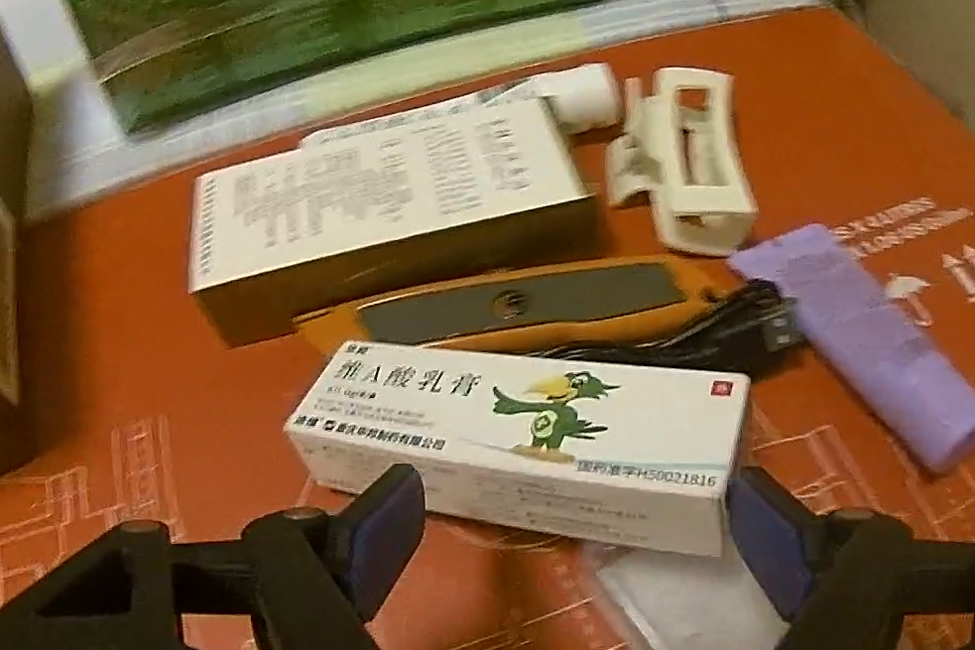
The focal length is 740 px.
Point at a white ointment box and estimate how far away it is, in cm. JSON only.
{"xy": [525, 444], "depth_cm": 18.0}
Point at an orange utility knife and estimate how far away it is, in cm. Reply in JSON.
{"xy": [517, 304], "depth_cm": 24.4}
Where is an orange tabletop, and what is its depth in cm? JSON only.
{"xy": [135, 403], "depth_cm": 23.6}
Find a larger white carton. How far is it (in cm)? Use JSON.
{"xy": [393, 209], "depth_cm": 24.5}
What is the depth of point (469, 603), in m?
0.203
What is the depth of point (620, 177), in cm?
29.8
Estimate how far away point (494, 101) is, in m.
0.307
